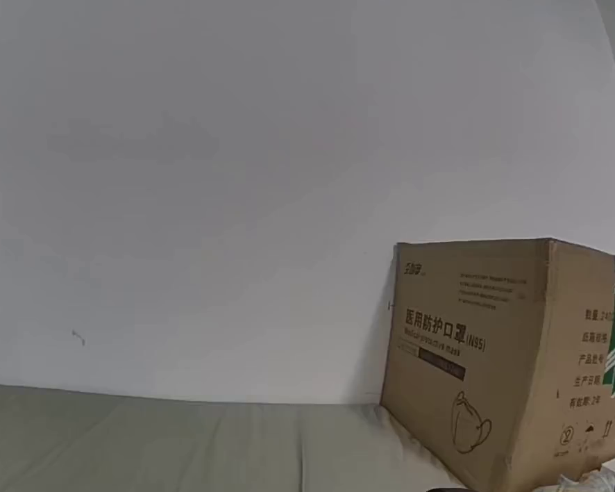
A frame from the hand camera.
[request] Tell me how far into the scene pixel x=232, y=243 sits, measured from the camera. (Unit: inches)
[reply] Approximately 42.2 inches.
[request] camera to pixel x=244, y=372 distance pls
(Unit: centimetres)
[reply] 106.7 centimetres, roughly.
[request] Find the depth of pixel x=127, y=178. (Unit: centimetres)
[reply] Approximately 100.4 centimetres.
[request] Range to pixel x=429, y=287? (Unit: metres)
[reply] 1.012 metres.
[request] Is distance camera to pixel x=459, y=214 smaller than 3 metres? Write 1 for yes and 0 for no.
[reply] 1
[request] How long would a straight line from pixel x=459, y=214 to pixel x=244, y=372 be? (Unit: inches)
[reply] About 32.7 inches.
